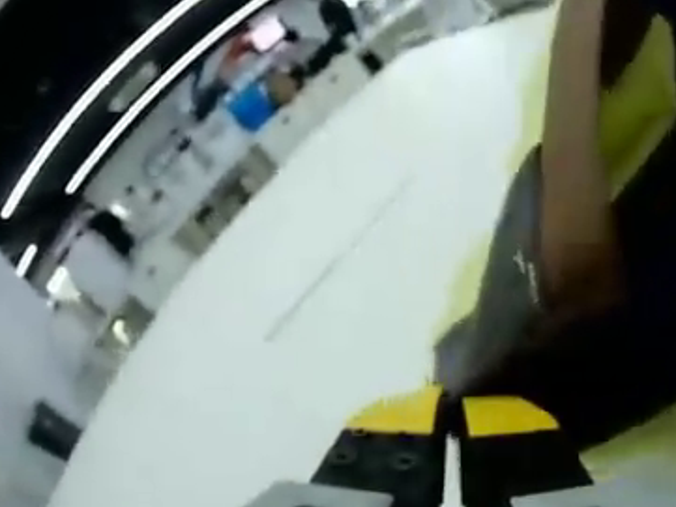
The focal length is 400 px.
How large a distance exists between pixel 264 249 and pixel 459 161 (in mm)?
374

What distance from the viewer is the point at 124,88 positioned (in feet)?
16.504

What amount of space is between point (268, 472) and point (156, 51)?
6.187m

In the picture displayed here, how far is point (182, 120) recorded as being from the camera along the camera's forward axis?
571.1 cm

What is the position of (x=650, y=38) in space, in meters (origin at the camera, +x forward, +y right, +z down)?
(0.089, 0.103, -0.075)

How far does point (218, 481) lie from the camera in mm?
349

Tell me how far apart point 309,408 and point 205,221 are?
176.80 inches

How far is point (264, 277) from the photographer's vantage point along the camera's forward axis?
58.0cm

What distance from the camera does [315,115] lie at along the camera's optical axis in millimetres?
2291

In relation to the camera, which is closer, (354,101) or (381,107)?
(381,107)

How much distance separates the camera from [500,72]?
0.510 m

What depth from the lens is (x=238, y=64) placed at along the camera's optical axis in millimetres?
5540

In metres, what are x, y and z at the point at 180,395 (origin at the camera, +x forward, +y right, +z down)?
(0.541, -0.248, 0.211)

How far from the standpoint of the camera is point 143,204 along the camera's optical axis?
5.010 meters

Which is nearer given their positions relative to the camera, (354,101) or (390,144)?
(390,144)

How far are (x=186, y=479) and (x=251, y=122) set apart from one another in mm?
2256

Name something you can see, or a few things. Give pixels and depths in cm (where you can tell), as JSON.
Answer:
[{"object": "dark garment", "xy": [654, 290]}, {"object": "white table", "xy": [298, 251], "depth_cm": 55.9}]

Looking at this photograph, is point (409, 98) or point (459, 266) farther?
point (409, 98)
